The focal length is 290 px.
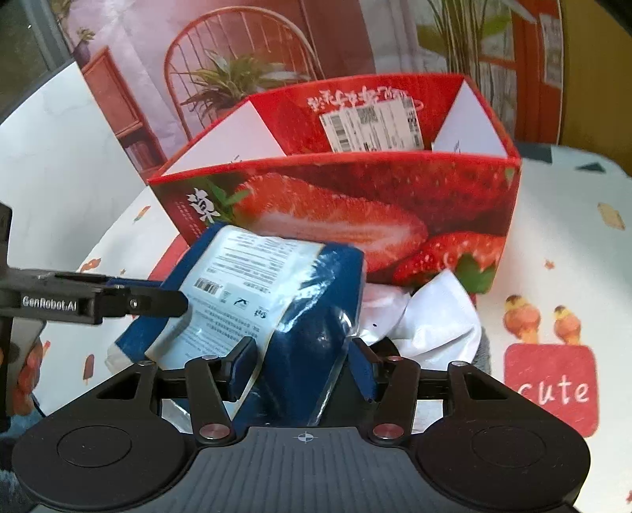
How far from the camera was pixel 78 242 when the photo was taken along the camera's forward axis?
39.69 inches

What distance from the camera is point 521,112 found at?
16.13 inches

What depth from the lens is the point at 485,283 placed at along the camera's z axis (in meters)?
0.218

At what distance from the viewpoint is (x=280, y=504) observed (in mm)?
37

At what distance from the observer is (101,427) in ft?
0.161

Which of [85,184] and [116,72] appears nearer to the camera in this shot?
[116,72]

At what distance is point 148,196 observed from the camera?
575 millimetres

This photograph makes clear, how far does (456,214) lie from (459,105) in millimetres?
202

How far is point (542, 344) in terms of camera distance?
0.598 ft

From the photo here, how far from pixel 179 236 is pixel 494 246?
408 mm

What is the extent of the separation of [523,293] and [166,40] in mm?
861

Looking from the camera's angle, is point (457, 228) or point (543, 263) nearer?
point (457, 228)

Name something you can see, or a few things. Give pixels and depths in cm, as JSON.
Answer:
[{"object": "crumpled white bag", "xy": [431, 316], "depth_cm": 17.9}]

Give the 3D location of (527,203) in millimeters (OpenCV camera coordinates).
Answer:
(274, -88, 279)

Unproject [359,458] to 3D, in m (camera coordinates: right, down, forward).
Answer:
(0.011, 0.036, 0.049)

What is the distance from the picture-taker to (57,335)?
1.183 feet

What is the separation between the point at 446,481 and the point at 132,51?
954mm

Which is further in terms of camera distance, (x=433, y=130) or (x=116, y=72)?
(x=116, y=72)
